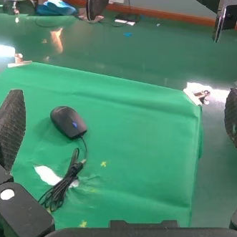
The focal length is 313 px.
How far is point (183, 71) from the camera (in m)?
2.501
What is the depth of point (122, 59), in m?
2.639
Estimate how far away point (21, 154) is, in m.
0.664
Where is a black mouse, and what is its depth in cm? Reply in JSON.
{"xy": [69, 120], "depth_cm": 72.9}
